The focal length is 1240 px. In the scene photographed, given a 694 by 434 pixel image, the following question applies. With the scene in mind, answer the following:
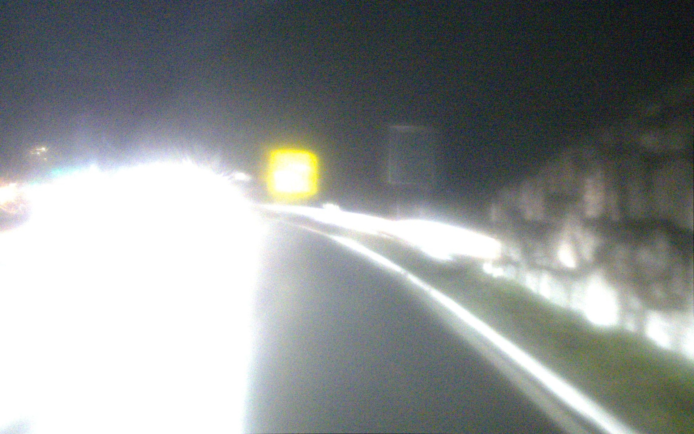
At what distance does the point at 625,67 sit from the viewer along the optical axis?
2963 centimetres

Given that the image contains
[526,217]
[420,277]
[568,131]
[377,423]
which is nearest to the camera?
[377,423]

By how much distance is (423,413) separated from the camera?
350 inches

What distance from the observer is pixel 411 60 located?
196 ft

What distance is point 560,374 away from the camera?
33.4ft

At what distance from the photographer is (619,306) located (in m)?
11.9

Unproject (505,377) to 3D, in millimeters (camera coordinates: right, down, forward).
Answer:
(1387, 1412, 10662)

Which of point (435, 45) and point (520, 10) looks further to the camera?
point (435, 45)

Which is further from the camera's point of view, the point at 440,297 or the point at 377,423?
the point at 440,297

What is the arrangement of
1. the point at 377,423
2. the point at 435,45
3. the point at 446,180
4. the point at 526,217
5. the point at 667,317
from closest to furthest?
the point at 377,423
the point at 667,317
the point at 526,217
the point at 446,180
the point at 435,45

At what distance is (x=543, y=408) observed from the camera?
921 centimetres

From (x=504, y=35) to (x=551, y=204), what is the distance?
73.2 feet

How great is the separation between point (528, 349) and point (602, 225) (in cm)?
217

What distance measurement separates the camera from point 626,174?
12406 mm

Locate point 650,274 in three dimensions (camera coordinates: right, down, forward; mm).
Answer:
(2773, 554, 11233)

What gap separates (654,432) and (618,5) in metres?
31.7

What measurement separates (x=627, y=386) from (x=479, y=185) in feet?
94.1

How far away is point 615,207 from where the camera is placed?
12729mm

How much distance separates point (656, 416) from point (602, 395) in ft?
3.26

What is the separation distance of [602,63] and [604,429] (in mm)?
22643

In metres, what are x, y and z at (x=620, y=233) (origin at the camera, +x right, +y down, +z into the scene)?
(2.80, 0.21, 12.58)

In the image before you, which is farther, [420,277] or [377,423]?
[420,277]

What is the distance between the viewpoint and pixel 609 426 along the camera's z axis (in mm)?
8103
